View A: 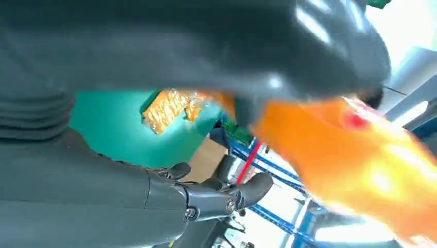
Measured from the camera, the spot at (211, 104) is 81.5 centimeters away.
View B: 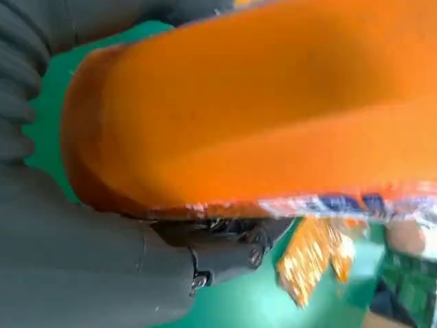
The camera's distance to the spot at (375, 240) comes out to 70.0 centimeters.
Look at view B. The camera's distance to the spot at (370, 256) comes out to 68.4 centimeters.
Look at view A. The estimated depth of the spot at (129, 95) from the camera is 40.9 centimeters.
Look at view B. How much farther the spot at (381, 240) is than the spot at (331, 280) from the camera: 21.1 centimeters.
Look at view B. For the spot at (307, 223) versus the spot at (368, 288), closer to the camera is the spot at (307, 223).
